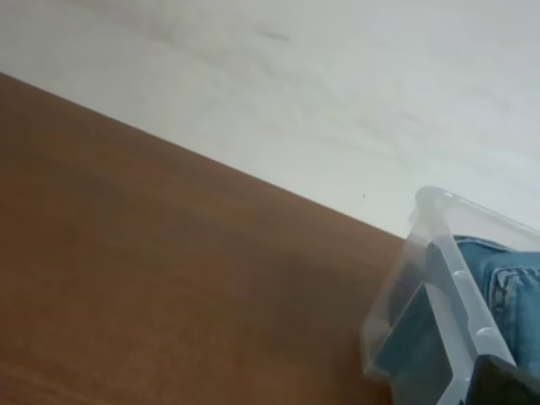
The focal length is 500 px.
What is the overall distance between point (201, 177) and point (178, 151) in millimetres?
56

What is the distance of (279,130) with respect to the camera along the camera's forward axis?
24.03 inches

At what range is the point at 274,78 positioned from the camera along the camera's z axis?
58.4 centimetres

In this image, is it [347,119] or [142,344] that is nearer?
[142,344]

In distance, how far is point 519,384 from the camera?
3.22 inches

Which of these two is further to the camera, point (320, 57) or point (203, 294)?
point (320, 57)

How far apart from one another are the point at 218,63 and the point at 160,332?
0.345 metres

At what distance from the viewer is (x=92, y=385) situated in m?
0.285

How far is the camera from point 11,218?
37.9 centimetres

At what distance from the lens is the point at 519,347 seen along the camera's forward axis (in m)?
0.293

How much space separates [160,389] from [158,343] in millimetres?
38

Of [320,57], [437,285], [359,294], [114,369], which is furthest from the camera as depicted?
[320,57]

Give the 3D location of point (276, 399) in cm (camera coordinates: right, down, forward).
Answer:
(0.3, 13.6, 33.8)

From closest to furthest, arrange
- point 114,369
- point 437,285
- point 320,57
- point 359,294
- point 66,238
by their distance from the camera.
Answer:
point 114,369 < point 437,285 < point 66,238 < point 359,294 < point 320,57

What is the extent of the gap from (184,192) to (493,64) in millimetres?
372

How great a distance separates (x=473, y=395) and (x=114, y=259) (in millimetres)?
337

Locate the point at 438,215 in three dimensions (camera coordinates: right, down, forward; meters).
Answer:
(0.123, 0.010, 0.373)

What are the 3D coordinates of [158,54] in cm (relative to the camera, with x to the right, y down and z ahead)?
(-13.2, -17.4, 57.4)

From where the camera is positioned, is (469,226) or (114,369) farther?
(469,226)

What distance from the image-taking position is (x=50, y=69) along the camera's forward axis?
0.586 metres

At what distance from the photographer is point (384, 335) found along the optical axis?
0.426 meters

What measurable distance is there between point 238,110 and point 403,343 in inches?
13.35

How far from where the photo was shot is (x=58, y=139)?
0.513 m
